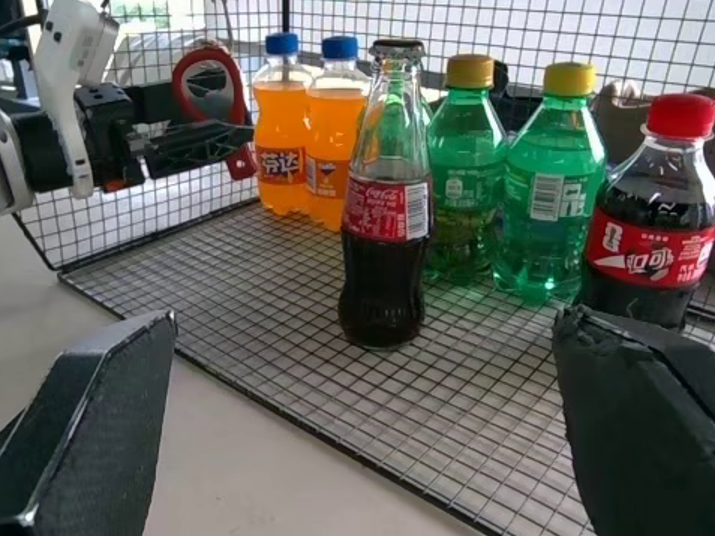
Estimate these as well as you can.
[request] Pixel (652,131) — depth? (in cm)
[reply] Looking through the camera, pixel (652,131) is about 31.1 centimetres away.
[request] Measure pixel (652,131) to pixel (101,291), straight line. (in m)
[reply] The Euclidean distance from pixel (652,131) to pixel (101,291) measures 0.368 metres.
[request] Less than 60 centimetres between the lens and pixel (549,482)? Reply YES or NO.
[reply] YES
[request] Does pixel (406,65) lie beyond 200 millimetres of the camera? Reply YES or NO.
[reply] YES
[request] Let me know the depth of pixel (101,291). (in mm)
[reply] The distance between the lens and pixel (101,291) is 424 millimetres.
